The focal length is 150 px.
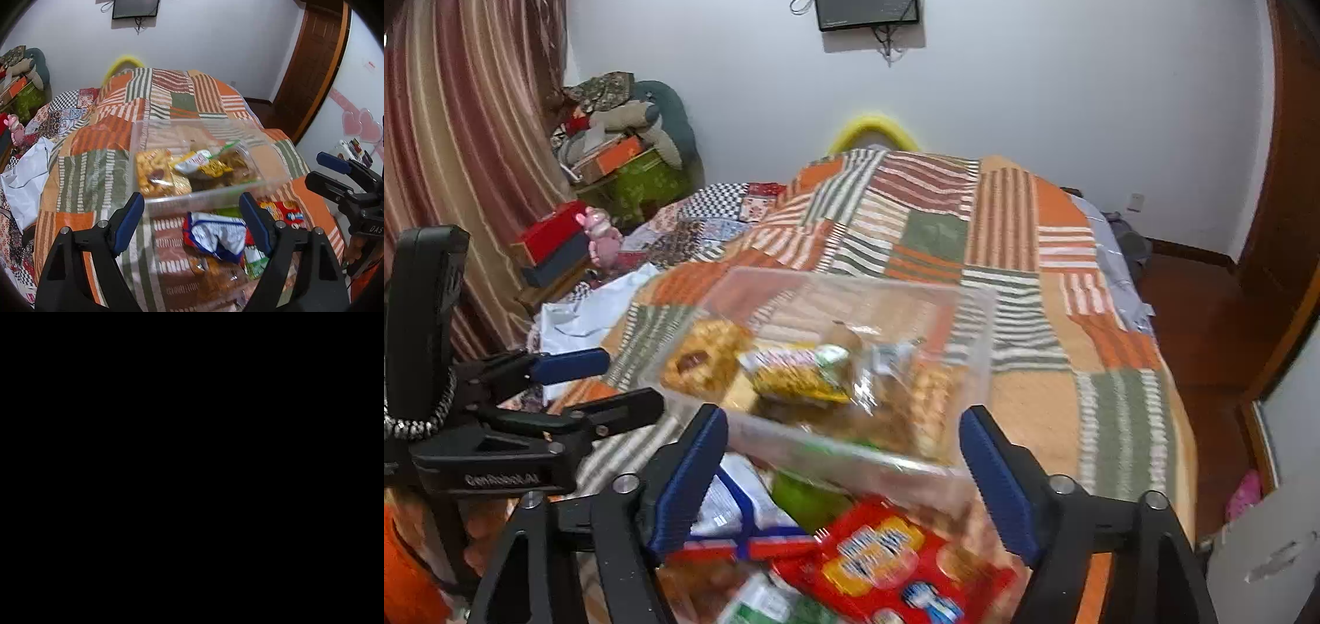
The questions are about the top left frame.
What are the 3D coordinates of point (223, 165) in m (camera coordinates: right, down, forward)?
(0.049, 0.015, 0.226)

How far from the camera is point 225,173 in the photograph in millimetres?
225

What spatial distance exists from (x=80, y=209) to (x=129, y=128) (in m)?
0.259

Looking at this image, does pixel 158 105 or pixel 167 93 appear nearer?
pixel 158 105

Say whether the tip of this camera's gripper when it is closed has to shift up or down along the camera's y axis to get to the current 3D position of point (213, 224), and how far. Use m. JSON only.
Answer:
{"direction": "down", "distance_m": 0.049}

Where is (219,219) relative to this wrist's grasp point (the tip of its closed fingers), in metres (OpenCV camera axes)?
(0.036, 0.049, 0.048)

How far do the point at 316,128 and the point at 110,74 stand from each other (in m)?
1.998

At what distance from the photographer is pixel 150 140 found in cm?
32.4

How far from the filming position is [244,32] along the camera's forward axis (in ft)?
3.845

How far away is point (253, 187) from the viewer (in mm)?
200

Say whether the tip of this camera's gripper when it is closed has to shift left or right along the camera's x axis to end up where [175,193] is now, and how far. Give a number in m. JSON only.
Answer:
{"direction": "left", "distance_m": 0.022}

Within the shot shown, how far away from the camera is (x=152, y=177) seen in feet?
0.609

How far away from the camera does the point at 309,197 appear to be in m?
0.272

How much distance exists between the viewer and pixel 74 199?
203mm

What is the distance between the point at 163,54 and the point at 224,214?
1.502 metres

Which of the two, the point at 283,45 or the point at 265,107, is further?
the point at 265,107

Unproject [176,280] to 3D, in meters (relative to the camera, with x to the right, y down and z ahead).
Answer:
(-0.022, 0.170, 0.146)

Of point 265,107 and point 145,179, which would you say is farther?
point 265,107

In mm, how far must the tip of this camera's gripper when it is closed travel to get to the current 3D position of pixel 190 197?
46

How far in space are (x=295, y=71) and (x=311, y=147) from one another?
49.11 inches

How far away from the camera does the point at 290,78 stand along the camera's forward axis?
1.580 meters

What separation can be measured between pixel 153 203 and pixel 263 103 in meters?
2.477

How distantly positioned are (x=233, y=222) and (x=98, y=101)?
709mm

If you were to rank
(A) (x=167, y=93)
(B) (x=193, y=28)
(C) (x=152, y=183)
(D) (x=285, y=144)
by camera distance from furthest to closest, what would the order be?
(B) (x=193, y=28)
(A) (x=167, y=93)
(D) (x=285, y=144)
(C) (x=152, y=183)

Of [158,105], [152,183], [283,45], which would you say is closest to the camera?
[152,183]

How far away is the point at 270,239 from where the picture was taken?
62 millimetres

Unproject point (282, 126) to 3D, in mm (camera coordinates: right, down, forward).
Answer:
(1293, -417, 1802)
